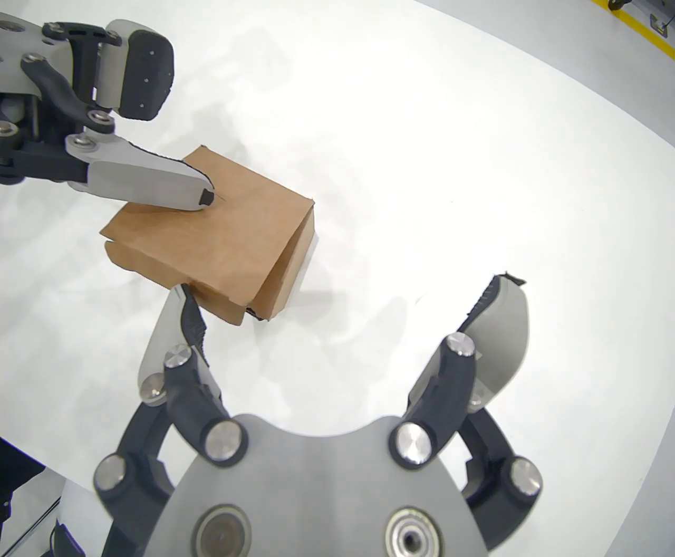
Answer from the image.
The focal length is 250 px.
Query: Tell me the distance from the camera to the carton at (210, 238). Give it in inches. Round it.
Result: roughly 5 inches
Query: How far does the spot at (200, 90) lie from the point of view of this shot in inches? Round it.
Result: roughly 9 inches
Query: What's the range from the camera to the spot at (381, 75) in inches? Round it.
Result: roughly 10 inches
